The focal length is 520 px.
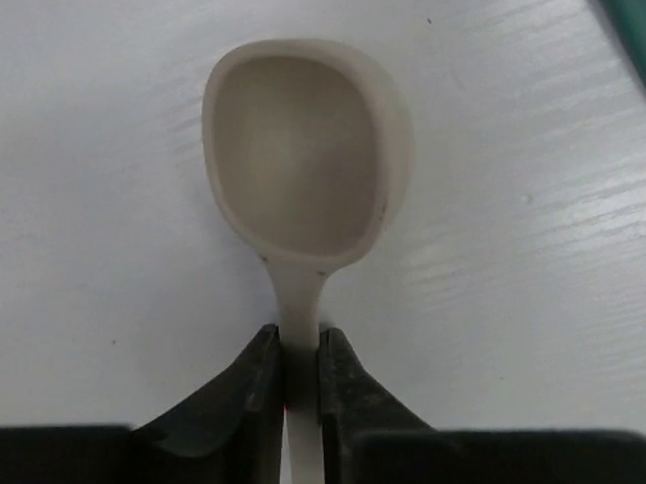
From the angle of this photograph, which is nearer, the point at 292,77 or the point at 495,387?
the point at 292,77

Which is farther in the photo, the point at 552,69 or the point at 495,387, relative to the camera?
the point at 495,387

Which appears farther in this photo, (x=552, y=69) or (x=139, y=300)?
(x=139, y=300)

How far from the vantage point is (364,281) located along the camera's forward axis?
14.2 centimetres

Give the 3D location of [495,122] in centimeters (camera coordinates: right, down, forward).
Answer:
(4.2, -2.9, 12.7)

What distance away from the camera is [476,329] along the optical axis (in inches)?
5.69

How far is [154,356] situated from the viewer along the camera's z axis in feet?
0.501

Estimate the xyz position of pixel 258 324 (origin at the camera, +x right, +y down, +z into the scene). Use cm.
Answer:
(-1.9, 2.4, 14.8)

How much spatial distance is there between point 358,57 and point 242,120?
3.0 cm

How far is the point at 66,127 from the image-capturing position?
0.438 feet

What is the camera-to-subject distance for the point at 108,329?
0.495ft

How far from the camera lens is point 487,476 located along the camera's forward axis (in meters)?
0.031

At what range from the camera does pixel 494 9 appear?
120 millimetres

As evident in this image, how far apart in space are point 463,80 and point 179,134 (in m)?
0.071

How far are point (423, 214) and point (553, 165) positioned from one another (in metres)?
0.034

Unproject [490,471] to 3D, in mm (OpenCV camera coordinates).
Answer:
(10, 14, 31)

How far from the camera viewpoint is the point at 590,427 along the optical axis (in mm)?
152

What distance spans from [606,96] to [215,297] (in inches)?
4.40

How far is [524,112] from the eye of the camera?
0.415 ft

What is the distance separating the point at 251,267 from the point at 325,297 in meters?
0.022

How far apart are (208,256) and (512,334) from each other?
3.44 inches
